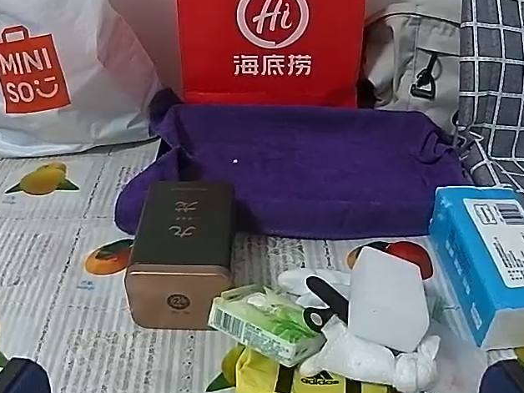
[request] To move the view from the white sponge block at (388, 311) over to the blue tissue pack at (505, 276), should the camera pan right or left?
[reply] right
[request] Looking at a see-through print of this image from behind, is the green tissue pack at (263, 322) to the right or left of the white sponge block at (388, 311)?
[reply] right
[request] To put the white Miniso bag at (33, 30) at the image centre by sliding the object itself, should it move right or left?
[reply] right
